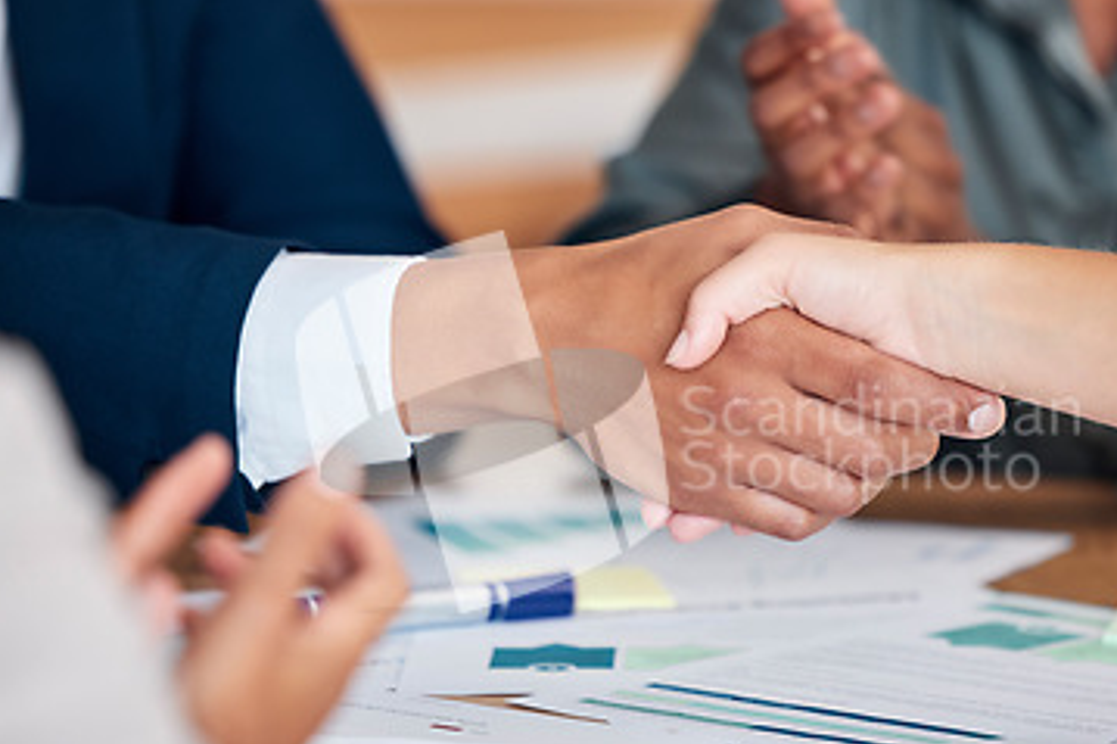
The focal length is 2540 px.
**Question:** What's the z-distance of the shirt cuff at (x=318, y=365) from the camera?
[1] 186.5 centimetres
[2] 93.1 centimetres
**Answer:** 2

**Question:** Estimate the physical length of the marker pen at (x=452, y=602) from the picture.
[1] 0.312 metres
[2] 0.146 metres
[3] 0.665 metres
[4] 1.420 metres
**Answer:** 2

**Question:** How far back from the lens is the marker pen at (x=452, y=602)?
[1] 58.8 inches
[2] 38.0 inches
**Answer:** 2

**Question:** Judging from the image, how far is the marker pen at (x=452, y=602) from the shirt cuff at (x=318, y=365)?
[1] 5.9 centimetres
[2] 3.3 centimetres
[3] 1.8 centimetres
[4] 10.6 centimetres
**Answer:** 4

